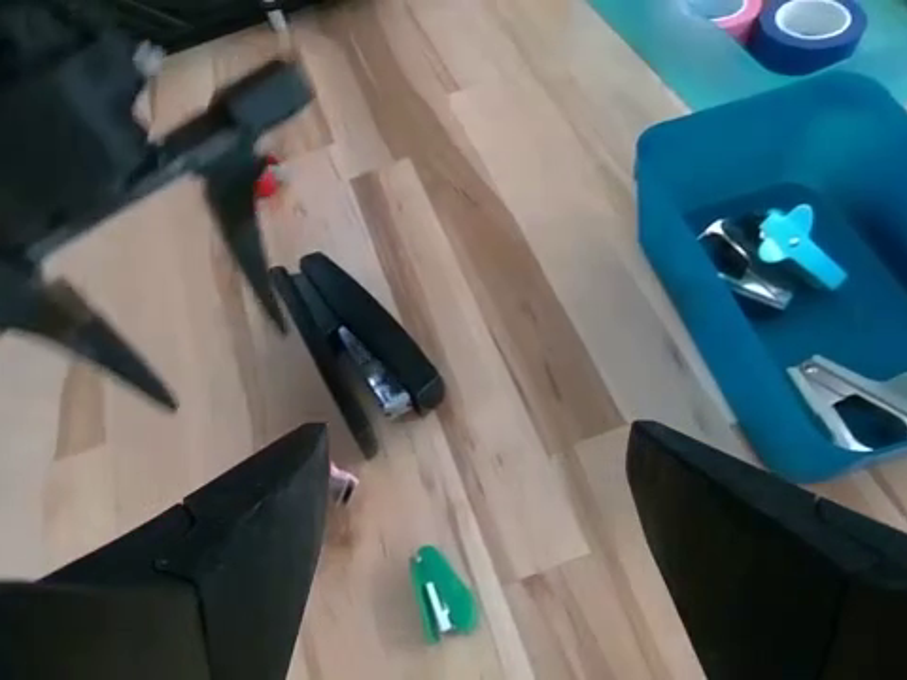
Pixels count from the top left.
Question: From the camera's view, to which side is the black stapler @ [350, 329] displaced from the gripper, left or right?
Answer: Left.

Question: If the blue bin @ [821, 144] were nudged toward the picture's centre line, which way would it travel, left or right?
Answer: Left.

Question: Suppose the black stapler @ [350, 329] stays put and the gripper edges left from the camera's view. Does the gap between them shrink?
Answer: Yes.

